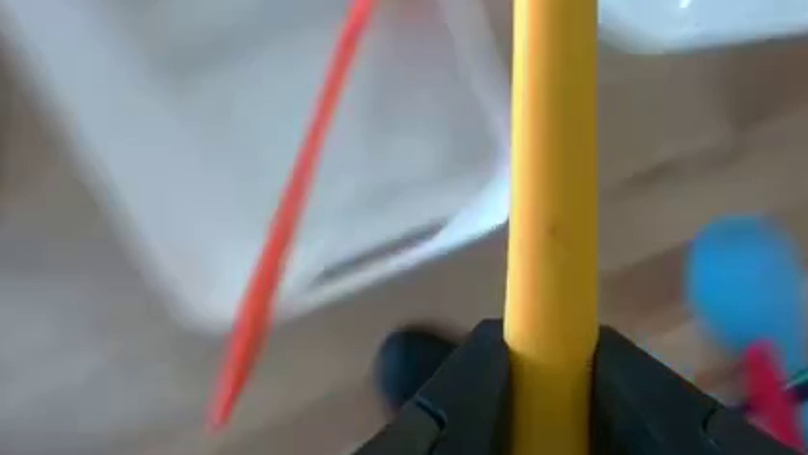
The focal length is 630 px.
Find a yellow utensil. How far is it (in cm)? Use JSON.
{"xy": [554, 132], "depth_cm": 9.1}
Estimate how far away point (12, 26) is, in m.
0.262
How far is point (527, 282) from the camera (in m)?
0.091
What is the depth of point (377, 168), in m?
0.292
